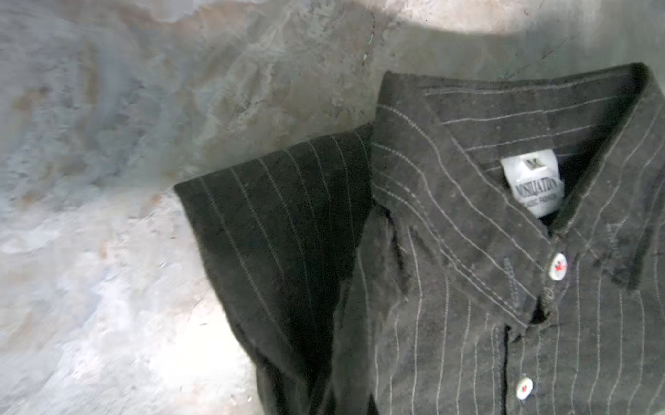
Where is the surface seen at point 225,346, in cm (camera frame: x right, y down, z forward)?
(-5.2, 6.3, 16.2)

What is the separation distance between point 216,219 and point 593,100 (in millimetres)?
199

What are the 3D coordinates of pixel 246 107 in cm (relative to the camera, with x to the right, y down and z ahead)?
(-3.8, -4.2, 14.1)

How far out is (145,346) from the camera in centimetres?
14.8

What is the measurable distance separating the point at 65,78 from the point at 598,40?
12.14 inches

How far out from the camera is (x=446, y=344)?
0.15m

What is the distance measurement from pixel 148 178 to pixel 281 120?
0.06 metres

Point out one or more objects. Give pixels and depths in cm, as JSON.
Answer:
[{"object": "shirt", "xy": [581, 316], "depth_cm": 17.2}]

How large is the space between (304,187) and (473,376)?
0.405ft

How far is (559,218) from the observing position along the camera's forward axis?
0.15 m

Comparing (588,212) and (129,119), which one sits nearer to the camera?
(129,119)

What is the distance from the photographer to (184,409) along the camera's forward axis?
0.530 feet

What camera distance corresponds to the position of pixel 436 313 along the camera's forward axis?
14.4 centimetres

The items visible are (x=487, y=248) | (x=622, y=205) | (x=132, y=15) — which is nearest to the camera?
(x=132, y=15)

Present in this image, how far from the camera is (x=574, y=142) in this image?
0.542 feet

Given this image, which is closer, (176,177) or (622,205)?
(176,177)

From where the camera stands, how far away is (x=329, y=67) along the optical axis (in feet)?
0.49

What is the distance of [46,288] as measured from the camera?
12.8 cm
